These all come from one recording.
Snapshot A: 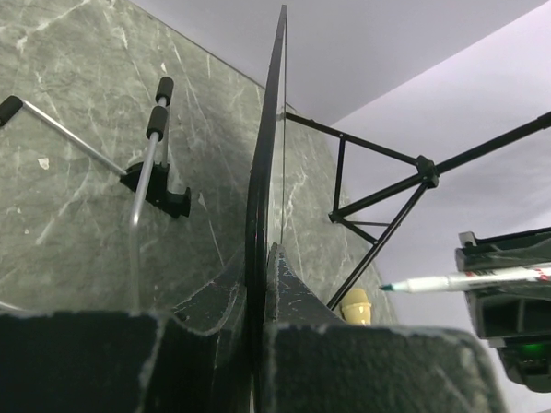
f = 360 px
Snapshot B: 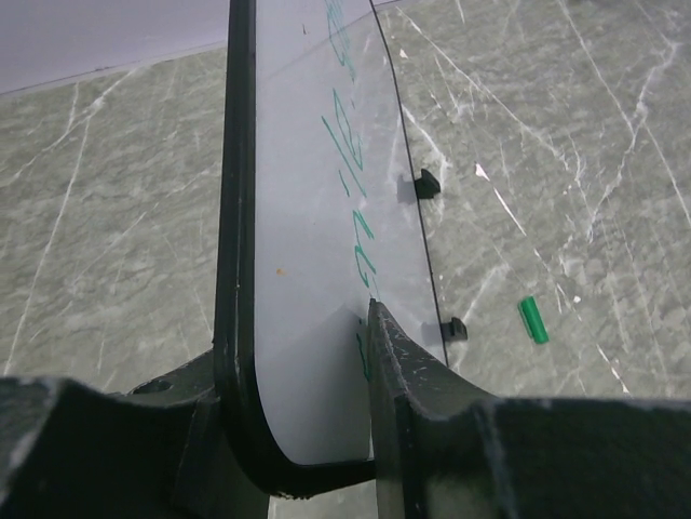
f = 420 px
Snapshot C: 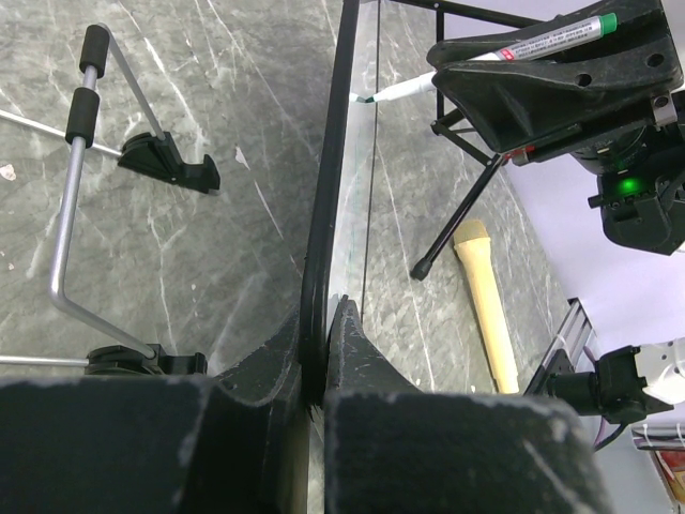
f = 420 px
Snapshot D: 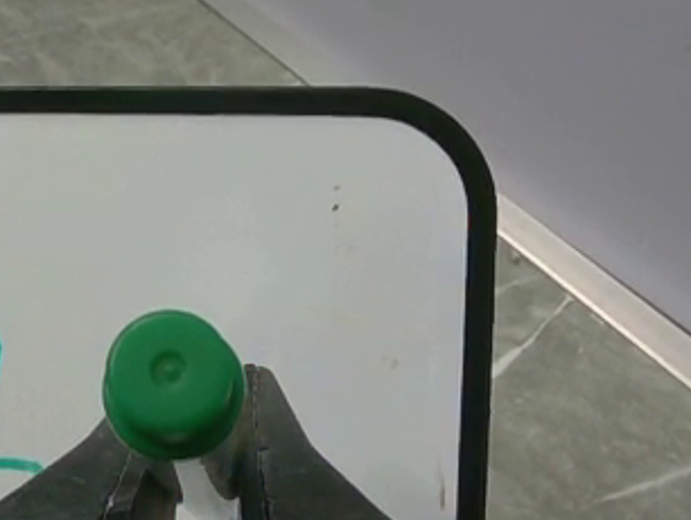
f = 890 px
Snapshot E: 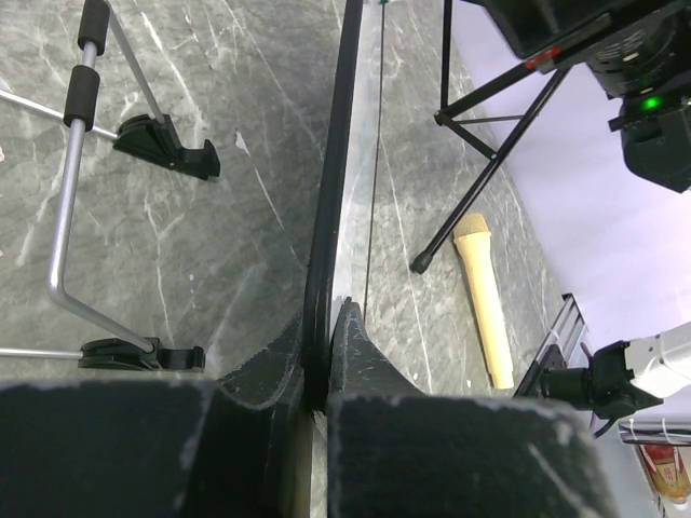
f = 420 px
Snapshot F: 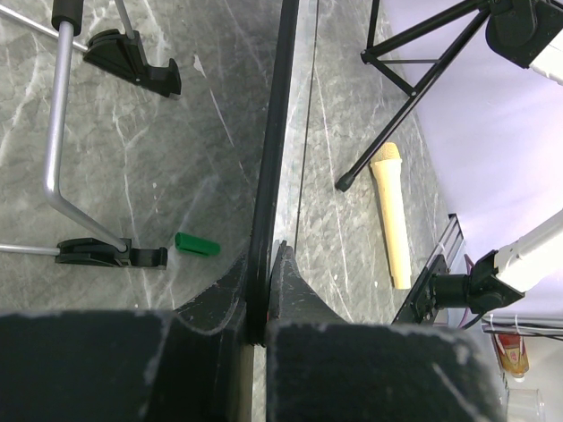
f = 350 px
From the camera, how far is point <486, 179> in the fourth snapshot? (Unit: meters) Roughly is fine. 0.19 m or so.
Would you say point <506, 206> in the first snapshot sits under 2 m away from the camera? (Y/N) Y
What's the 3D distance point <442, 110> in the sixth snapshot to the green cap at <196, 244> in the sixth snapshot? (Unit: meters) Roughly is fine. Around 0.73 m, point to point.
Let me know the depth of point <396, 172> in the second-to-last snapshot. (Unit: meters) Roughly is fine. Roughly 0.54 m.
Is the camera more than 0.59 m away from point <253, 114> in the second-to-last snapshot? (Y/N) N
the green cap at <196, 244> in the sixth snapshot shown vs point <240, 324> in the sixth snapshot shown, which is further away The green cap at <196, 244> in the sixth snapshot shown is further.
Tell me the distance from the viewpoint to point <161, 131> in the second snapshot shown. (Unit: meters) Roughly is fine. That's 0.47 m.
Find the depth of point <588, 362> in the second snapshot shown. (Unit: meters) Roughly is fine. Close to 0.37 m.
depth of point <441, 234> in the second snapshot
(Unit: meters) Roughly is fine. Depth: 0.42 m.
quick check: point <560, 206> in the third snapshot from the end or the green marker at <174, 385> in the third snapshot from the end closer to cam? The green marker at <174, 385> in the third snapshot from the end, it seems.
